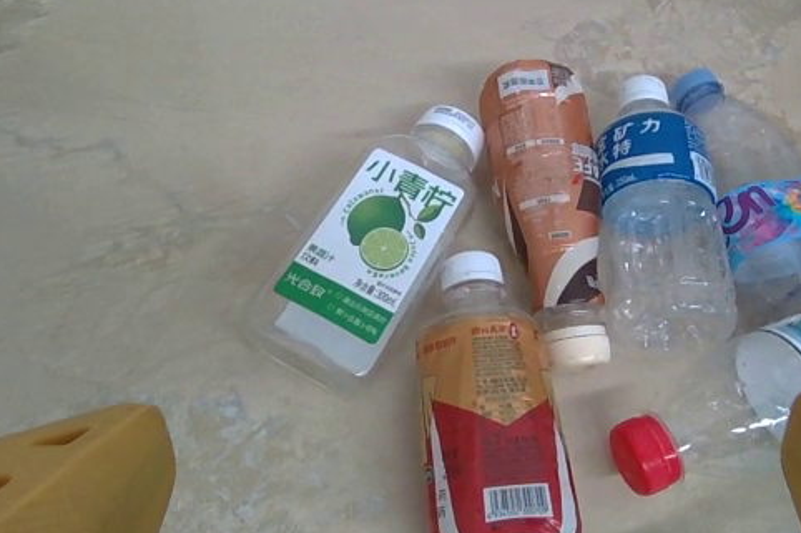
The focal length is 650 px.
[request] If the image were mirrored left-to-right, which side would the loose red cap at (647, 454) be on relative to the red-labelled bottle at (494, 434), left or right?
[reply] Left.
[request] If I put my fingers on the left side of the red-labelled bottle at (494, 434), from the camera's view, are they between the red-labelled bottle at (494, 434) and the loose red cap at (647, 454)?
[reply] No.
